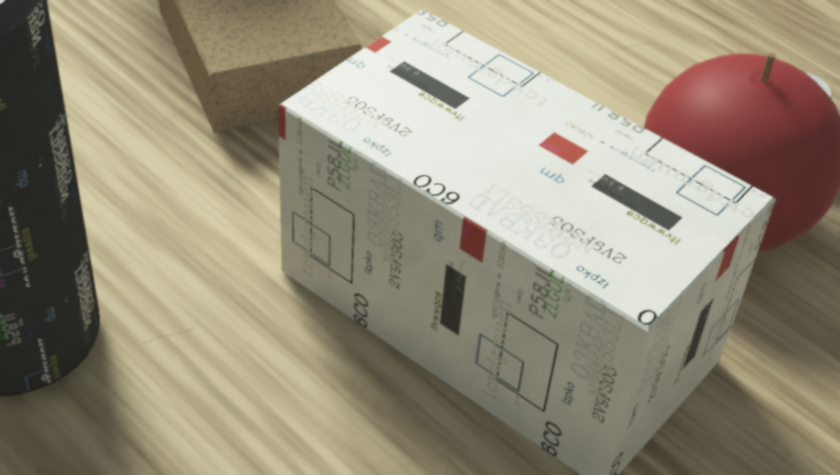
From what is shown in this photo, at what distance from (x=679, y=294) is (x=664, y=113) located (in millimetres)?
107

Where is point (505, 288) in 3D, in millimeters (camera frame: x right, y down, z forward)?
(23, 14, 365)

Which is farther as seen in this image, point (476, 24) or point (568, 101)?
point (476, 24)

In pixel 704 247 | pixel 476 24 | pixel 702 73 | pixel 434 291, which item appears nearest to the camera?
pixel 704 247

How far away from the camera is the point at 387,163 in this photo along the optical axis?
1.224 ft

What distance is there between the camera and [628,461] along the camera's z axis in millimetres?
392

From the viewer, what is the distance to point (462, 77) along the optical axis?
1.319 ft

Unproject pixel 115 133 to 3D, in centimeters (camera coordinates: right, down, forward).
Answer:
(-11.1, -3.8, 48.3)

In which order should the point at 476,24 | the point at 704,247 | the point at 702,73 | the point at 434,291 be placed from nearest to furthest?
1. the point at 704,247
2. the point at 434,291
3. the point at 702,73
4. the point at 476,24

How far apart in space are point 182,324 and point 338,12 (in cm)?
14.2

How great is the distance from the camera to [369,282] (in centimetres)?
40.8

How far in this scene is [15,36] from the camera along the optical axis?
1.033ft

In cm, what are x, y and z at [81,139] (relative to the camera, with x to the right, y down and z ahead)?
(-12.2, -3.6, 48.0)

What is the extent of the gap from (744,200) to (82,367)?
0.203 metres

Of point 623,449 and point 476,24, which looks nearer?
point 623,449

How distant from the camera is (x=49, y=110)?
34.0 centimetres

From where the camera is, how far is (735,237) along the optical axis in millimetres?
361

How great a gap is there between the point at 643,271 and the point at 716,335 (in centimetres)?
6.4

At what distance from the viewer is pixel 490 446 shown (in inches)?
15.56

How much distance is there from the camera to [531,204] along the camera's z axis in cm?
36.5

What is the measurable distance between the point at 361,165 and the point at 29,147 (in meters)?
0.092

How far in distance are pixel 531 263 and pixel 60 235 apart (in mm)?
129
